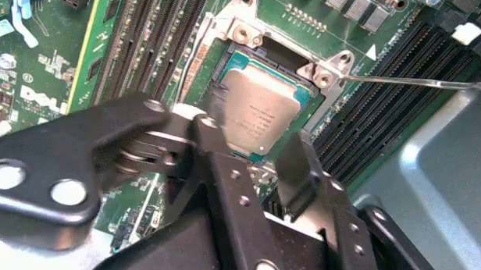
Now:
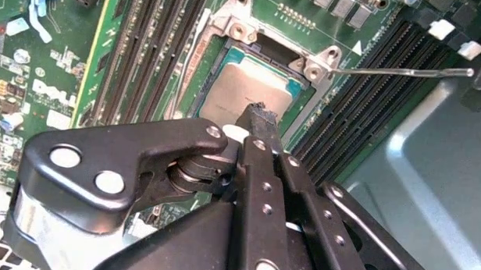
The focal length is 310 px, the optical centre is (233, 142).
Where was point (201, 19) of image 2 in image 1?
[201, 22]
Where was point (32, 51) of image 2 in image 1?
[18, 56]
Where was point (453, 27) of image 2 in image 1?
[480, 31]
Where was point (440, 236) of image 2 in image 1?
[463, 260]
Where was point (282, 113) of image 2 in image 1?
[289, 122]
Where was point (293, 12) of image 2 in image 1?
[303, 13]
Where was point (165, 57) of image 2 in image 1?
[162, 62]
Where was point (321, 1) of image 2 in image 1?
[333, 2]
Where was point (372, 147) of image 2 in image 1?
[384, 157]
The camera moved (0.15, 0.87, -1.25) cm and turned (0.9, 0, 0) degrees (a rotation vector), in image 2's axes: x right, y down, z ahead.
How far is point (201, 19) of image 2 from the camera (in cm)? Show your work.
Same point in image 1: (201, 22)
Lens distortion: small
With the camera's turn undone = (201, 22) rotated by (-0.9, 0, 0) degrees = (201, 28)
Disparity in y = 28 − 19 = 9 px, too small to triangulate
Depth ≈ 15.6 cm
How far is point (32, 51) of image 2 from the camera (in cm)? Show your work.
Same point in image 1: (18, 56)
Lens distortion: small
With the camera's turn undone = (18, 56) rotated by (-0.9, 0, 0) degrees = (19, 61)
Disparity in x = 19 − 32 = -13 px
Pixels from centre = 19 − 233 = -214 px
Depth = (focal length × move right − pixels from centre × move ahead) / disparity = (310 × 0.15 − (-214) × (-1.25)) / (-13) = (46.5 − 267.5) / (-13) = -221 / (-13) = 17.0 cm
